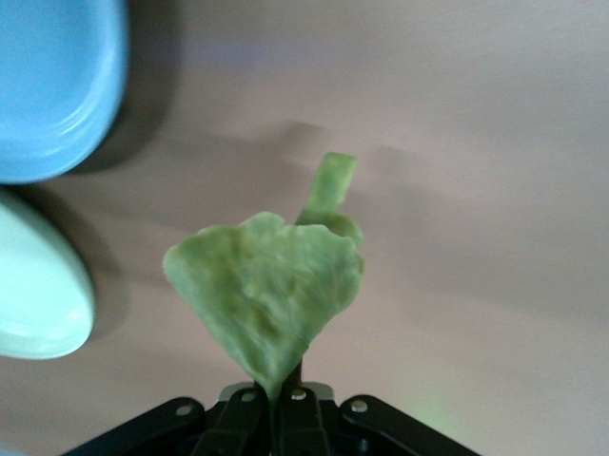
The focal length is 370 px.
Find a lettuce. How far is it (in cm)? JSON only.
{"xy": [265, 280], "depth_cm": 12.6}
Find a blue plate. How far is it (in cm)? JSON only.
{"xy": [62, 47], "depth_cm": 17.2}
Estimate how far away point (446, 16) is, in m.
0.152
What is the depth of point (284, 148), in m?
0.197
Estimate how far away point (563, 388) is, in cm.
27.8
